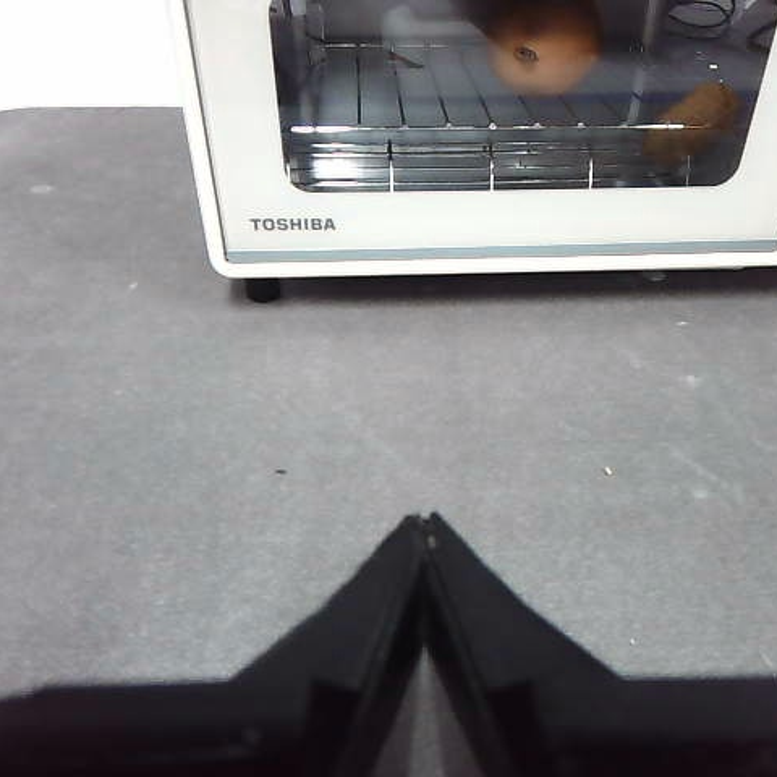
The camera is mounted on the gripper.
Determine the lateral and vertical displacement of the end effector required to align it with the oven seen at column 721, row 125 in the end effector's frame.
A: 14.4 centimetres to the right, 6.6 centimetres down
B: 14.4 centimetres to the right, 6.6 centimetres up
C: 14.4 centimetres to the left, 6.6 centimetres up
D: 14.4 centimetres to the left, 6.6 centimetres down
B
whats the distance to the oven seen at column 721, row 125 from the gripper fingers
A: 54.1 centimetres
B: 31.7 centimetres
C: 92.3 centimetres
B
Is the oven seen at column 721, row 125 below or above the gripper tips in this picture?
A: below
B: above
B
